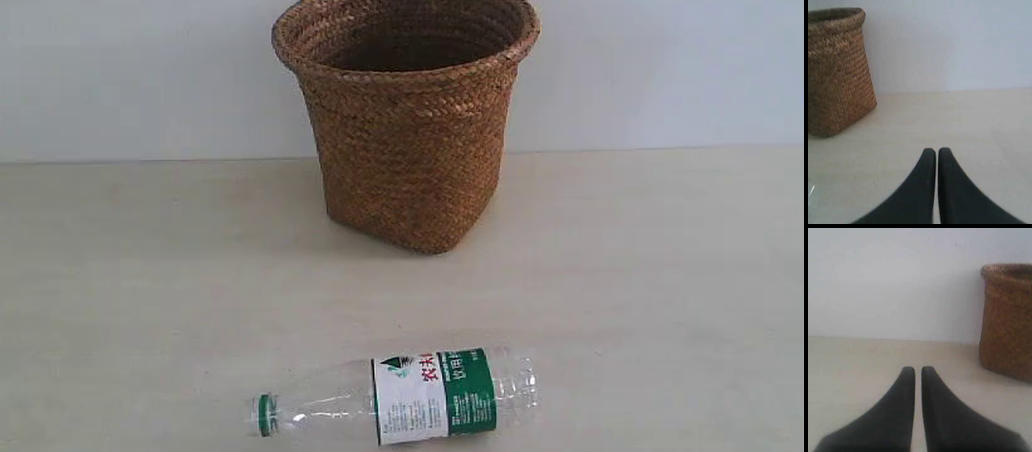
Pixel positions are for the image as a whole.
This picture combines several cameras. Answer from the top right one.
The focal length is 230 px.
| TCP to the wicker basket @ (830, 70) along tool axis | 33 centimeters. |
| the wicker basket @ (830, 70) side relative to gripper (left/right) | Left. |
